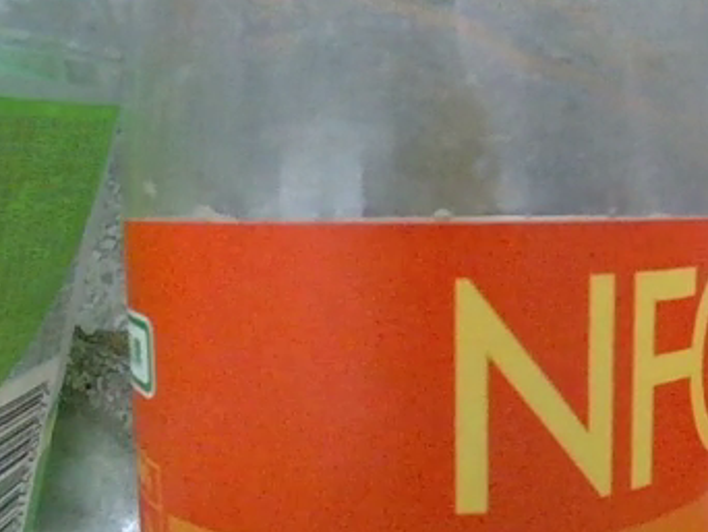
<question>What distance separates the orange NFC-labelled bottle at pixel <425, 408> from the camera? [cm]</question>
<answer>Around 5.6 centimeters.</answer>
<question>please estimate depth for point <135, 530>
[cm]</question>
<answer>Somewhere near 12.8 centimeters.</answer>
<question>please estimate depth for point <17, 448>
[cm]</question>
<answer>I'd say 10.4 centimeters.</answer>
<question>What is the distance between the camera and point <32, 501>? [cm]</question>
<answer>11.4 centimeters, roughly.</answer>
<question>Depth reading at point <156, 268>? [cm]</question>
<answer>The camera is 6.6 centimeters from point <156, 268>.</answer>
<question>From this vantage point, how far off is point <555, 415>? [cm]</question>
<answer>Close to 5.7 centimeters.</answer>
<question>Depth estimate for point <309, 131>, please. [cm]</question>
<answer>The camera is 6.6 centimeters from point <309, 131>.</answer>
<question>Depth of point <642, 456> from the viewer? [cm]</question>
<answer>It's 6.0 centimeters away.</answer>
